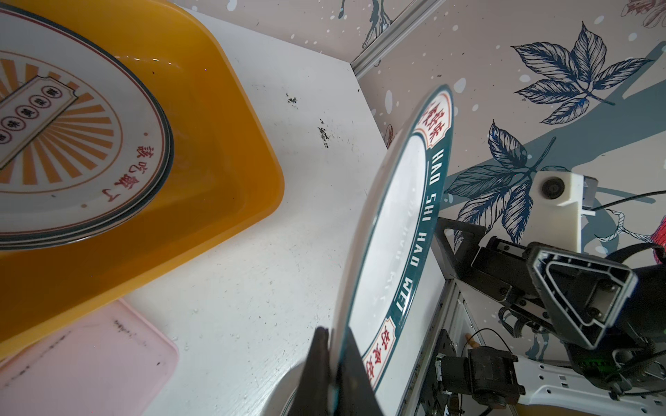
- pixel x=292, y=18 distance from lens: 50 centimetres
- pixel x=155, y=393 distance from lens: 18 centimetres
- pixel x=589, y=15 distance from lens: 47 centimetres
- pixel x=56, y=271 distance from lens: 19 centimetres
- pixel x=377, y=263 distance from lens: 16 centimetres
- pixel x=459, y=18 distance from lens: 59 centimetres
- depth reading for pixel x=54, y=339: 16 centimetres
